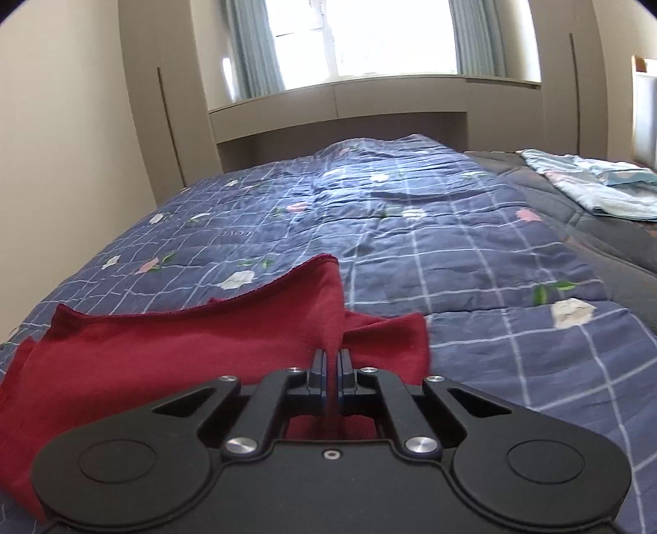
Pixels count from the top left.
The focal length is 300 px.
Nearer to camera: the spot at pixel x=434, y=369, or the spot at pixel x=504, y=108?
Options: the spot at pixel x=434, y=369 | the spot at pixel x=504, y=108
the spot at pixel x=434, y=369

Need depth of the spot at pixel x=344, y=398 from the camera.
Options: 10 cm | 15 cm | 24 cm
10 cm

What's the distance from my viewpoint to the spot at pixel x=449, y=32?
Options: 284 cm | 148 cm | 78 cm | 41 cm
148 cm

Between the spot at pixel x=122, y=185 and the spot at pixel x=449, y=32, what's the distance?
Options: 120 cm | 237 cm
237 cm

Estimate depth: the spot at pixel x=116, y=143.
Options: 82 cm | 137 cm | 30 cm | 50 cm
137 cm

